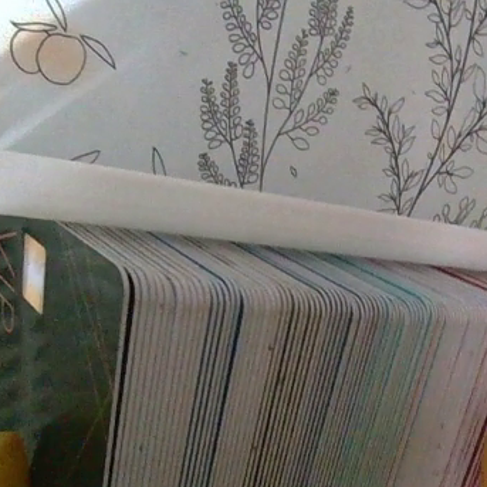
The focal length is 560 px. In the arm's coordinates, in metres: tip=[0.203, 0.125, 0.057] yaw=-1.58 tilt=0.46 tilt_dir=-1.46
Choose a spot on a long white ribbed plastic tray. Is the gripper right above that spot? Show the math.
Long white ribbed plastic tray: pixel (216, 193)
Where the gripper would land: (256, 455)
Offset right in the picture: about -0.002 m
Offset up in the picture: about 0.044 m
Picture right, in the arm's axes = (cos(yaw), sin(yaw)) = (cos(-1.58), sin(-1.58)) = (-0.009, -1.000)
Picture up, in the arm's axes = (-sin(yaw), cos(yaw)) = (1.000, -0.009)
Move = offset right * picture right + offset up * picture up = -0.002 * (-0.009, -1.000) + 0.044 * (1.000, -0.009) = (0.044, 0.002) m
Target = tip + move = (0.203, 0.125) + (0.044, 0.002) = (0.247, 0.127) m
Distance to move = sqrt(0.044^2 + 0.002^2) = 0.044 m
Lined up (within 0.02 m)? 0.044 >= 0.02, so no
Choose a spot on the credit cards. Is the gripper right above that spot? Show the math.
Credit cards: pixel (359, 401)
Where the gripper would land: (256, 455)
Offset right in the picture: about 0.014 m
Offset up in the picture: about 0.012 m
Picture right, in the arm's axes = (cos(yaw), sin(yaw)) = (cos(-1.58), sin(-1.58)) = (-0.009, -1.000)
Picture up, in the arm's axes = (-sin(yaw), cos(yaw)) = (1.000, -0.009)
Move = offset right * picture right + offset up * picture up = 0.014 * (-0.009, -1.000) + 0.012 * (1.000, -0.009) = (0.012, -0.014) m
Target = tip + move = (0.203, 0.125) + (0.012, -0.014) = (0.215, 0.111) m
Distance to move = sqrt(0.012^2 + (-0.014)^2) = 0.018 m
Lined up (within 0.02 m)? 0.018 < 0.02, so yes
